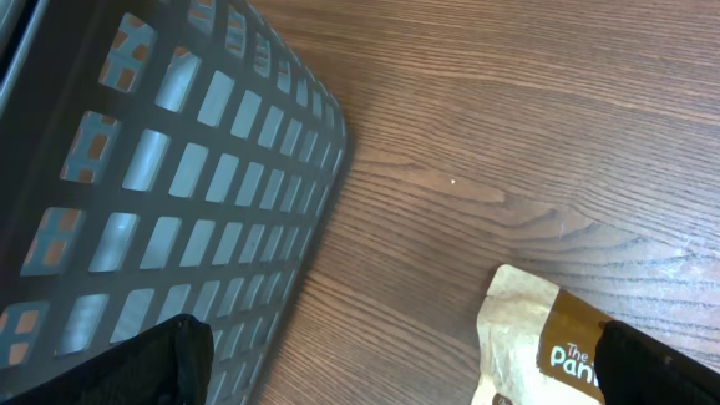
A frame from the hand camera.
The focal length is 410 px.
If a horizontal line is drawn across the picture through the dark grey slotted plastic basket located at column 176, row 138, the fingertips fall below it.
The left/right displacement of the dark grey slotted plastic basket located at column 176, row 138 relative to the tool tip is 9.6 cm to the left.
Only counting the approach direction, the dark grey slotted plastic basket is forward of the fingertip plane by 9.6 cm.
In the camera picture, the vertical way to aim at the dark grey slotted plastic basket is up.
